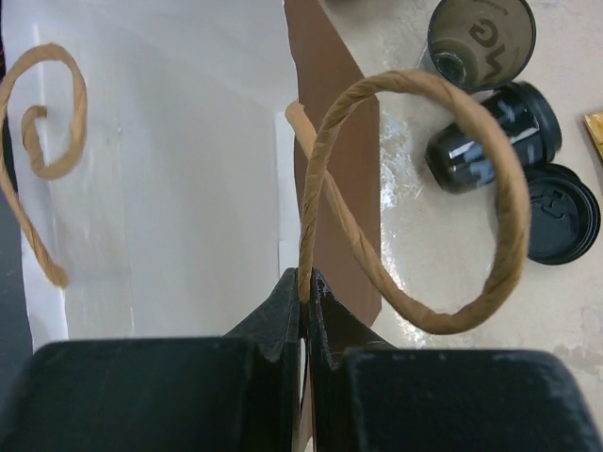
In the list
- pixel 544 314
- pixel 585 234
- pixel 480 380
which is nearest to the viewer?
pixel 480 380

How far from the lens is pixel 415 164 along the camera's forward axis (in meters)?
0.404

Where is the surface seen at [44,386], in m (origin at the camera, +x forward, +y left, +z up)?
(0.031, 0.023, -0.013)

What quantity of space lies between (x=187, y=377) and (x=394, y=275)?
1.304ft

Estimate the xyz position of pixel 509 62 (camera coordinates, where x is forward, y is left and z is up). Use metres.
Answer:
(0.318, -0.174, 0.147)

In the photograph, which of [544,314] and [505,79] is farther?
[544,314]

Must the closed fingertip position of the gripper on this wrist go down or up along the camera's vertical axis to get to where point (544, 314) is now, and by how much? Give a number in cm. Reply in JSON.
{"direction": "down", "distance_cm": 7.5}

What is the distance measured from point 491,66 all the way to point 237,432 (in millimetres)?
399

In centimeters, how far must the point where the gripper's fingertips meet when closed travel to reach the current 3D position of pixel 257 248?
14.2

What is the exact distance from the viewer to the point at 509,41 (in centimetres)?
32.7

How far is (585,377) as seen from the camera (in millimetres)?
416

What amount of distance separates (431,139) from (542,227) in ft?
0.485

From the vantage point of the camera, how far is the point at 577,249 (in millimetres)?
373

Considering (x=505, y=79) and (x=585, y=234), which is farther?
(x=585, y=234)

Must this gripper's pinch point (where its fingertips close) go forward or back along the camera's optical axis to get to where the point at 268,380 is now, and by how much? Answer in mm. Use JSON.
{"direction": "back", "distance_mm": 104}

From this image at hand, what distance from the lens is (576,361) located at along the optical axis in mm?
415

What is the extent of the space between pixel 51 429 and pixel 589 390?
1.775 ft

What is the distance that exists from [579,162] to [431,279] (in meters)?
0.205

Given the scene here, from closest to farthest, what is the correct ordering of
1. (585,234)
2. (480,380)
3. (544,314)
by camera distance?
1. (480,380)
2. (585,234)
3. (544,314)

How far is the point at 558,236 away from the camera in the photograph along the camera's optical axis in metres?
0.380

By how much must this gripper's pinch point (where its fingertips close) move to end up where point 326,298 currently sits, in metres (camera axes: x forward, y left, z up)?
(-0.042, -0.006, -0.001)

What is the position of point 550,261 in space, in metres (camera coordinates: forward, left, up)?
(0.373, -0.246, -0.030)

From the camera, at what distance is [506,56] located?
1.073ft

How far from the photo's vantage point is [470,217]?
1.334ft

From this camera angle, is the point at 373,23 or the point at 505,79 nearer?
the point at 505,79

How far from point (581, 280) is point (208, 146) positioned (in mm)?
419

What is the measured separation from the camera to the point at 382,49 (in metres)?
0.396
